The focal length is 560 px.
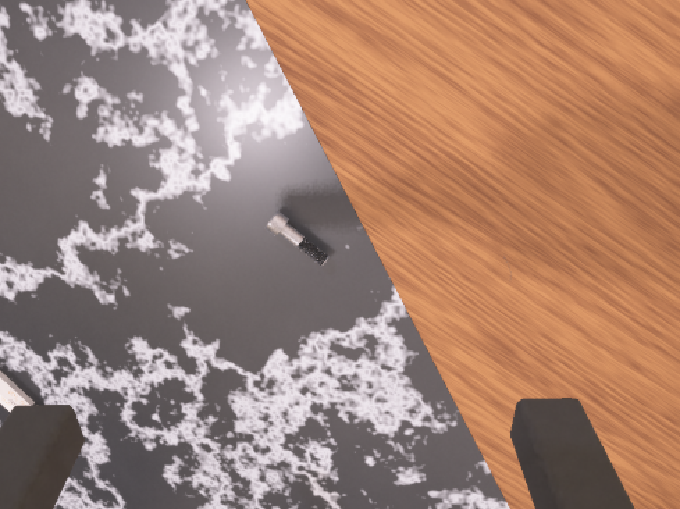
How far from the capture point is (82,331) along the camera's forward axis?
236mm

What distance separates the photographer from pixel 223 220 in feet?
0.66

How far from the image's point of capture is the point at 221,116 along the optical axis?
0.600 feet

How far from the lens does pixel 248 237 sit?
201 millimetres

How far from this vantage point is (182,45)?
175 mm

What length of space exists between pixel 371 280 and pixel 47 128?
12.8 cm

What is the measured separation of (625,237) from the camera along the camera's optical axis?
0.576 ft

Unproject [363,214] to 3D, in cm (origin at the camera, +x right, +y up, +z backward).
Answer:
(0.8, 1.4, -18.9)

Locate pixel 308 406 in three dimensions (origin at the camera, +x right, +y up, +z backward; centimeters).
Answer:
(-1.3, -6.2, -22.9)

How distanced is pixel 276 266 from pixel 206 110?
0.196 ft

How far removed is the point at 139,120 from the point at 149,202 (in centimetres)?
3.0

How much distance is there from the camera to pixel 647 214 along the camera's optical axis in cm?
17.1

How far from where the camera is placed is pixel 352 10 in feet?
0.53

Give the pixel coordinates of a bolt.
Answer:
(295,238)

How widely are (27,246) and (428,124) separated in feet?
0.54
